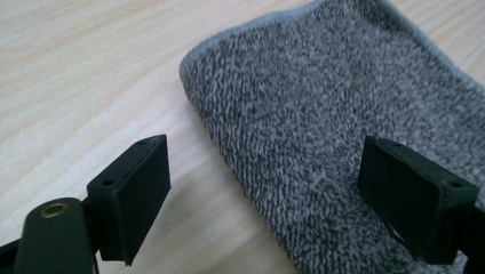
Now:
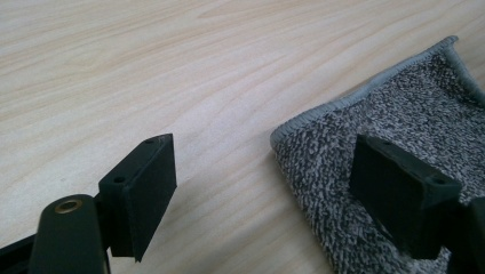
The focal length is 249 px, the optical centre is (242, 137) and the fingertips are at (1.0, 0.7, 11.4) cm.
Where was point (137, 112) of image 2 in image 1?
[77, 94]
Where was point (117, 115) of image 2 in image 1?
[56, 99]
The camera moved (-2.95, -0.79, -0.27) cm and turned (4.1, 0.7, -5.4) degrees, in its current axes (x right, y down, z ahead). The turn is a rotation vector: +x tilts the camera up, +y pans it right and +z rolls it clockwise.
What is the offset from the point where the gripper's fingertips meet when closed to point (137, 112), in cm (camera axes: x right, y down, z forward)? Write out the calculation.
In image 1: (77, 94)
Lens distortion: small
With the camera's turn undone = (77, 94) rotated by (-4.1, -0.7, 5.4) degrees = (79, 97)
Shift in x = 79 − 137 = -58 px
Pixels from centre = 79 − 242 = -163 px
Depth = (focal length × move right − pixels from centre × move ahead) / shift = (249 × (-2.95) − (-163) × (-0.27)) / (-58) = (-734.55 − 44.01) / (-58) = -778.56 / (-58) = 13.4 cm
Right of the camera = (x − centre x) × depth / focal length = (137 − 242) × 13.4 / 249 = -5.7 cm
Down from the camera = (y − centre y) × depth / focal length = (112 − 137) × 13.4 / 249 = -1.3 cm
From the fingertips = (right, down, depth) − fingertips = (-5.7, -1.3, 13.4) − (1.0, 0.7, 11.4) = (-6.7, -2.0, 2.0) cm
Is that point where the fingertips would close? no
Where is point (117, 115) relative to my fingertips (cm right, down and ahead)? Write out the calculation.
In image 1: (56, 99)
Lens distortion: small
With the camera's turn undone = (56, 99) rotated by (-4.1, -0.7, 5.4) degrees = (57, 99)
Shift in x = 57 − 117 = -60 px
Pixels from centre = 57 − 242 = -185 px
Depth = (focal length × move right − pixels from centre × move ahead) / shift = (249 × (-2.95) − (-185) × (-0.27)) / (-60) = (-734.55 − 49.95) / (-60) = -784.5 / (-60) = 13.1 cm
Right of the camera = (x − centre x) × depth / focal length = (117 − 242) × 13.1 / 249 = -6.6 cm
Down from the camera = (y − centre y) × depth / focal length = (115 − 137) × 13.1 / 249 = -1.2 cm
From the fingertips = (right, down, depth) − fingertips = (-6.6, -1.2, 13.1) − (1.0, 0.7, 11.4) = (-7.6, -1.9, 1.7) cm
Is that point where the fingertips would close? no
